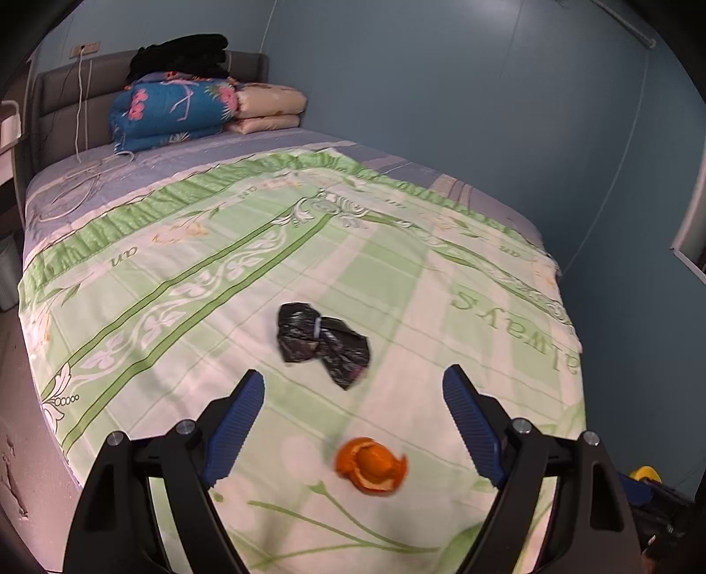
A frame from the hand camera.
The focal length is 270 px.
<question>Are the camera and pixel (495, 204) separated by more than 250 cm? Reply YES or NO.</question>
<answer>NO</answer>
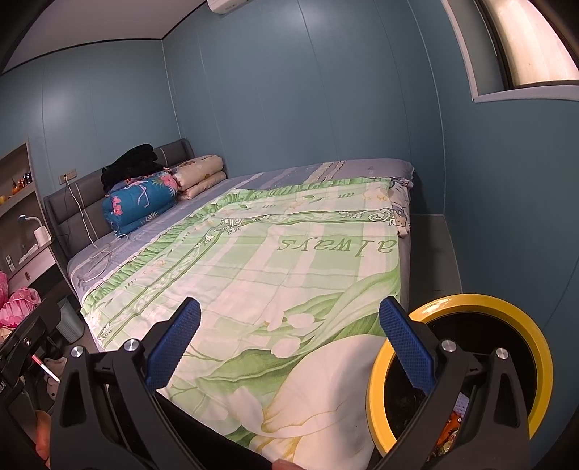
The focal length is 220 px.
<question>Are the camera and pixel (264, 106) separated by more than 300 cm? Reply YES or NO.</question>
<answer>NO</answer>
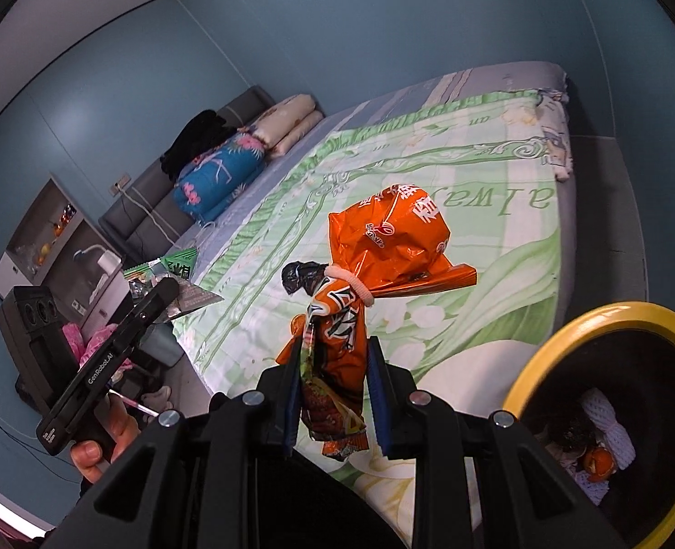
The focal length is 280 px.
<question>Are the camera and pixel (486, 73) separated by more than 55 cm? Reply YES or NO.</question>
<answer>YES</answer>
